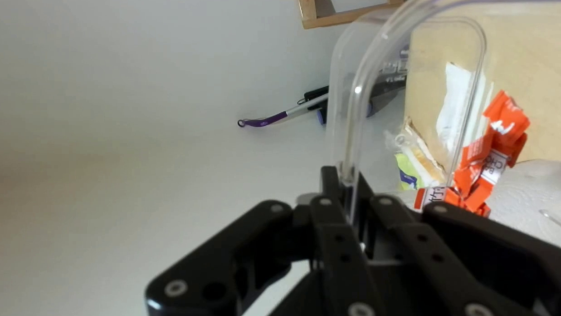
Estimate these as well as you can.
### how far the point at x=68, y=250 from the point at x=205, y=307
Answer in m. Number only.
1.4

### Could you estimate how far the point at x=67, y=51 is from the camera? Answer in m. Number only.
1.2

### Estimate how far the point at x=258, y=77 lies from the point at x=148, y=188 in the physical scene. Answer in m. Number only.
0.6

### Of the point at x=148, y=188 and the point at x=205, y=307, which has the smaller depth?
point at x=205, y=307

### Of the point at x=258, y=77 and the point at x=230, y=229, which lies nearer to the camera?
point at x=230, y=229

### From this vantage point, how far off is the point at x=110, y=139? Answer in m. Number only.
1.4

